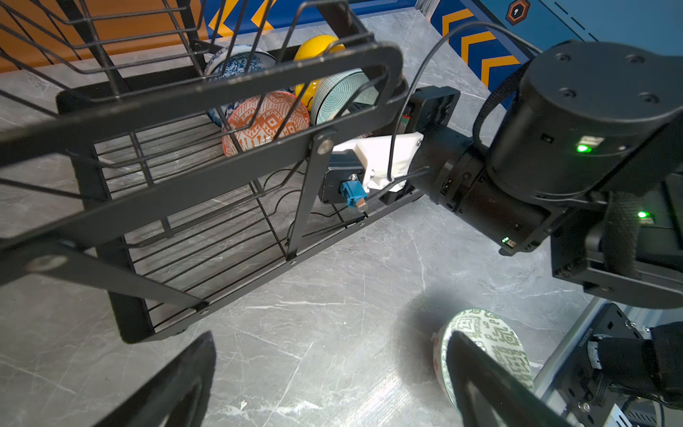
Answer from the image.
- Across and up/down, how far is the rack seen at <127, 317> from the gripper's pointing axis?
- left: 7.2 in and down: 3.6 in
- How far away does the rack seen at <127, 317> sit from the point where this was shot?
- 8.5 in
